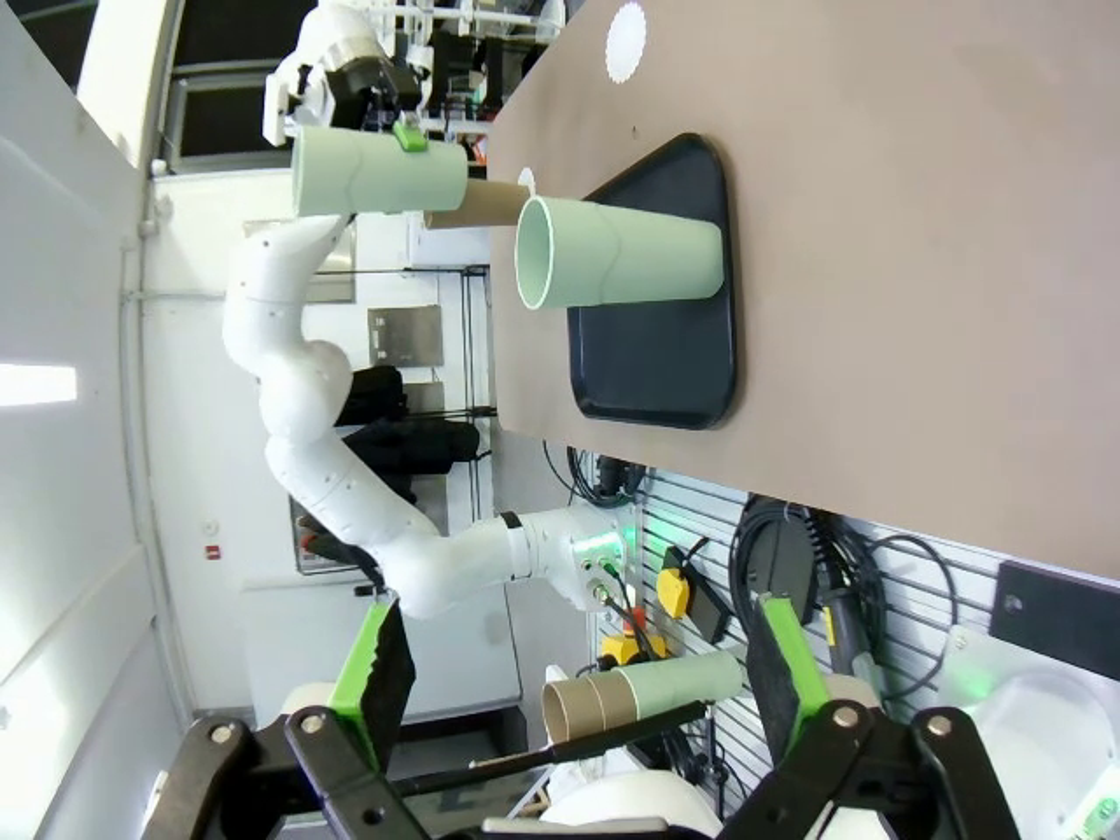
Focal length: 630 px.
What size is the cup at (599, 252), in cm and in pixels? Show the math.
Real size: about 17.1 cm
Edge pixels: (515, 252), (723, 252)
Apparent size = 723 - 515 = 208 px
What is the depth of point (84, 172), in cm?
241.6
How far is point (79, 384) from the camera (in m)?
2.622
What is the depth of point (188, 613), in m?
3.698
